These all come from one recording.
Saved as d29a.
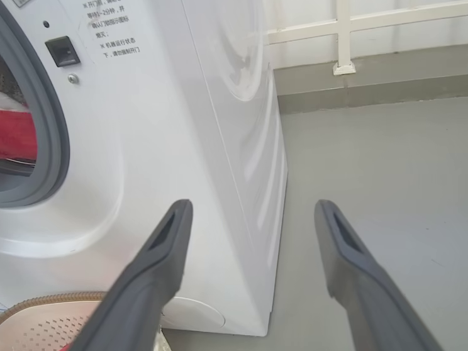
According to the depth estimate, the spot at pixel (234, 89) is 13.0 inches from the camera.
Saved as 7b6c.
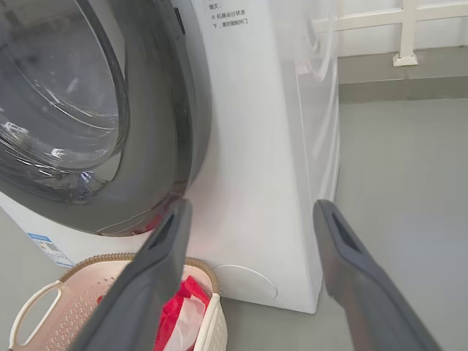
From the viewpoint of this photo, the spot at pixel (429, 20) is 32.3 inches away.
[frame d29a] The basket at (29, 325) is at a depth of 18.1 inches.
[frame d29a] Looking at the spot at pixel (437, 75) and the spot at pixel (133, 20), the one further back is the spot at pixel (437, 75).
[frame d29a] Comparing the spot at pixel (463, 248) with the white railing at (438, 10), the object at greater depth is the white railing at (438, 10).
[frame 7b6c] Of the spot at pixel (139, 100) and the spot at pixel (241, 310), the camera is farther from the spot at pixel (241, 310).
